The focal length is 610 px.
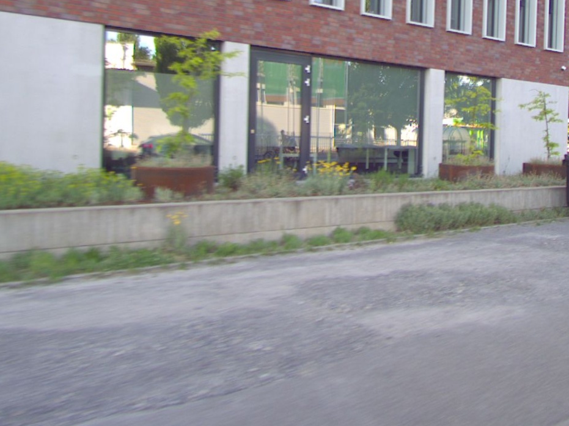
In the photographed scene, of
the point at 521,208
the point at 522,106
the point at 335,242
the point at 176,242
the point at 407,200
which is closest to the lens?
the point at 176,242

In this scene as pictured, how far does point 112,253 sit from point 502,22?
1225cm

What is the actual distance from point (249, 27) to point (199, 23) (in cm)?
101

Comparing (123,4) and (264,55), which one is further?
(264,55)

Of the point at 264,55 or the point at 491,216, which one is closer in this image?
the point at 491,216

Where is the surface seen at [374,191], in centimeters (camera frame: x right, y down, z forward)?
(149, -32, 983)

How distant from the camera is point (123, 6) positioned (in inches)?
404

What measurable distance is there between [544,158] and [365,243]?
7.62 metres

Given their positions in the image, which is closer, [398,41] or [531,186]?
[531,186]

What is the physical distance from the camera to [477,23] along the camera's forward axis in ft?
48.3

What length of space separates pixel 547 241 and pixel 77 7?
8.20 metres

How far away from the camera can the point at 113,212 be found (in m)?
7.59

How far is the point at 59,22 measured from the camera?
981 cm

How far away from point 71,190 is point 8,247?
1.16 metres

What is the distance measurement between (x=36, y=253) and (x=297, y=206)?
347cm

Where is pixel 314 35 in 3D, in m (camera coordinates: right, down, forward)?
(0.62, -3.53, 12.23)

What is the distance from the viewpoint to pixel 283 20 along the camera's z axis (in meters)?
11.9

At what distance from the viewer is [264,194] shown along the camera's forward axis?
910 cm

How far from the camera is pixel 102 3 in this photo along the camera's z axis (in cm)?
1009

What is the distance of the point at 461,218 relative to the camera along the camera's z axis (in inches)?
403

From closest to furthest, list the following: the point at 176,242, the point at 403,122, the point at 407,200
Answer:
the point at 176,242 → the point at 407,200 → the point at 403,122

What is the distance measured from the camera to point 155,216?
7.86 meters

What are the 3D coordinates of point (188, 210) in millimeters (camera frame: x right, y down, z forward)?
(-1215, -49, 8080)
